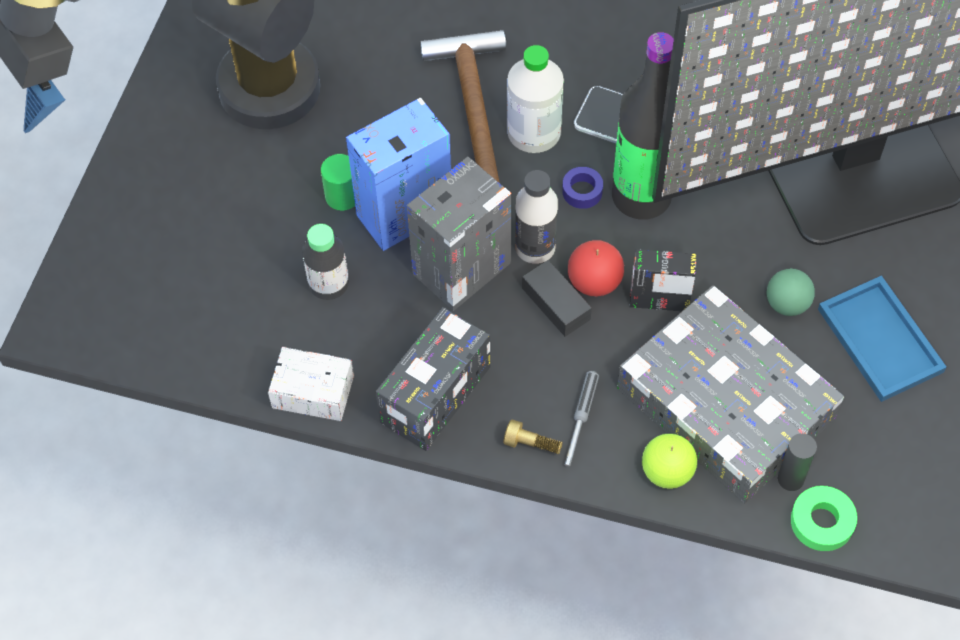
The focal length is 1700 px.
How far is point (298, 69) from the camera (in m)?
2.204
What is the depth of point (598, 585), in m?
2.650
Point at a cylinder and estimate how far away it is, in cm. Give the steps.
Location: (338, 182)
Opposite edges: (333, 155), (341, 209)
Span in pixels = √((341 − 333)² + (209 − 155)²) = 55 px
Real span ≈ 6.9 cm
Distance from the camera = focal length × real span ÷ span in pixels = 1700 × 6.9 ÷ 55 = 213.3 cm
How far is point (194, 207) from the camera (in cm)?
214.2
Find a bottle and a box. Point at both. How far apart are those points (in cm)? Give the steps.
Bottle: at (325, 263), depth ≈ 200.5 cm
Box: at (433, 378), depth ≈ 192.7 cm
Offset across the image ≈ 18.6 cm
Depth offset = 200.5 − 192.7 = 7.8 cm
Straight-line distance = √(offset across the image² + depth offset²) = √(18.6² + 7.8²) = 20.2 cm
